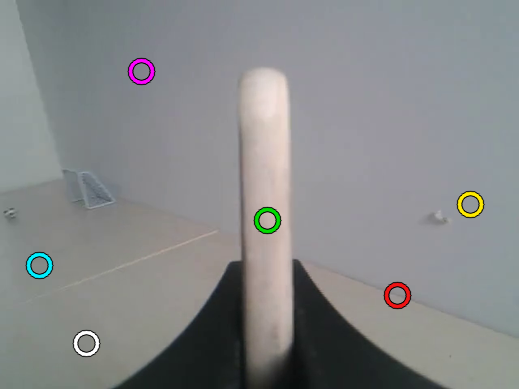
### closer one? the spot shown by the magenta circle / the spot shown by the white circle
the spot shown by the white circle

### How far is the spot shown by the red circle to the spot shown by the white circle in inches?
17.0 inches

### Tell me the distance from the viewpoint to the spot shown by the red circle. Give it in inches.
22.1 inches

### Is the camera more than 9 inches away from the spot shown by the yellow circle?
yes

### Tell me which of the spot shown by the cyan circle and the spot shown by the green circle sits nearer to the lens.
the spot shown by the green circle

